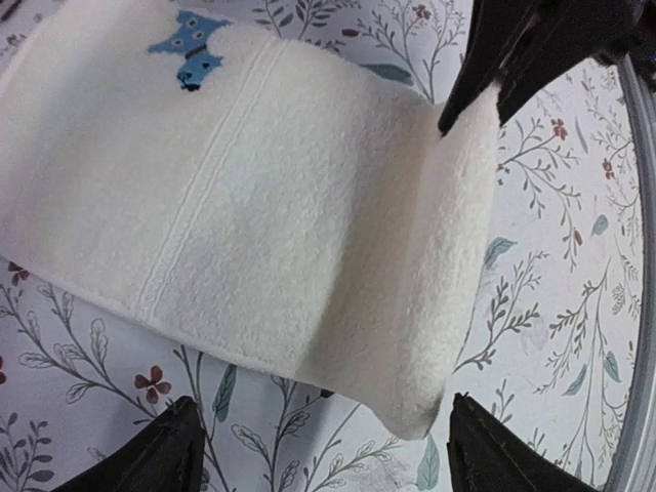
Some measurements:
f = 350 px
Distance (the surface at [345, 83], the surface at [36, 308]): 6.4 inches
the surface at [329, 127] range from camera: 5.4 inches
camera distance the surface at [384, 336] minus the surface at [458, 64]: -2.4 inches
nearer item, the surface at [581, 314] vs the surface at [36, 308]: the surface at [36, 308]
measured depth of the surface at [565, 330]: 6.5 inches
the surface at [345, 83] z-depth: 5.6 inches
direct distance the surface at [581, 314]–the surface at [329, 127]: 7.2 inches
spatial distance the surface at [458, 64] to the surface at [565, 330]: 6.7 inches
